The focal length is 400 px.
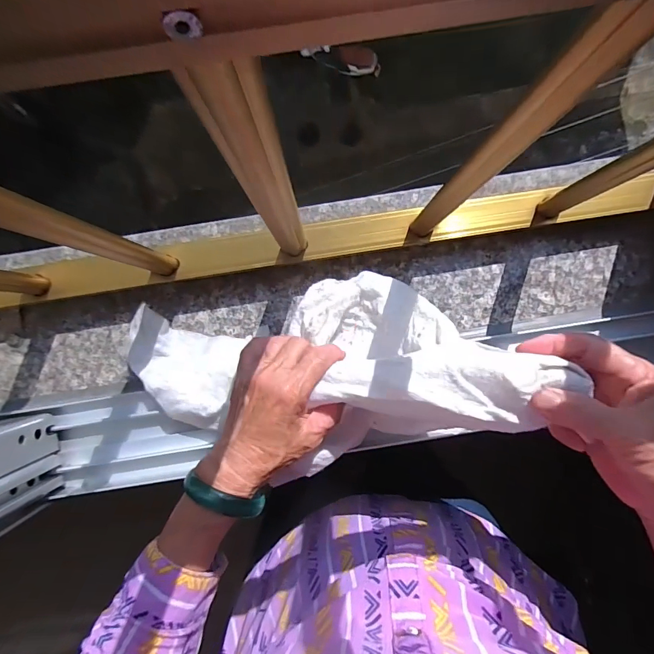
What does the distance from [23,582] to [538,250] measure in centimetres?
188.8

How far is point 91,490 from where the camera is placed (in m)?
0.368

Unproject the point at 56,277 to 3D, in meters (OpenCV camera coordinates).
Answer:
(-0.262, -0.048, 0.382)

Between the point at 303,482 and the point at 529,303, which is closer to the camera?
the point at 529,303

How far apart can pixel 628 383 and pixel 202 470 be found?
0.297 meters

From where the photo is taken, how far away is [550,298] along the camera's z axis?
1.316 ft

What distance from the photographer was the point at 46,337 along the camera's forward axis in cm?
40.2

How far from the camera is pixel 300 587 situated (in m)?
0.333

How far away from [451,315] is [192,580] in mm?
318

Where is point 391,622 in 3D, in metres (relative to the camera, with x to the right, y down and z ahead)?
(0.040, 0.184, 0.247)

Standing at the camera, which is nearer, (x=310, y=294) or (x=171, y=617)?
(x=171, y=617)

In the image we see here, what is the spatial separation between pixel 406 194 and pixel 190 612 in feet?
1.335

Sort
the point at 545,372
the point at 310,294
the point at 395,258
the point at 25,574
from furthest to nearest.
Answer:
the point at 25,574, the point at 395,258, the point at 310,294, the point at 545,372

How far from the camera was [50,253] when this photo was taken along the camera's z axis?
0.413 m

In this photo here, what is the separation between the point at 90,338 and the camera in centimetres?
40.4

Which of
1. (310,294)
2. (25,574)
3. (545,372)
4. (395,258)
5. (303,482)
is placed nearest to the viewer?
(545,372)

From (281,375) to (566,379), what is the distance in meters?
0.193

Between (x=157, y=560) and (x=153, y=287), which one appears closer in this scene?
(x=157, y=560)

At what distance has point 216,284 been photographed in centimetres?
40.9

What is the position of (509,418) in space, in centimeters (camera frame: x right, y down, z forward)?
(12.3, 6.2, 26.6)

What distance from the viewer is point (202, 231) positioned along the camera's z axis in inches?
16.30

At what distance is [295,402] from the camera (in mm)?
291

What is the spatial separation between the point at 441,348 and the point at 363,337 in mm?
82
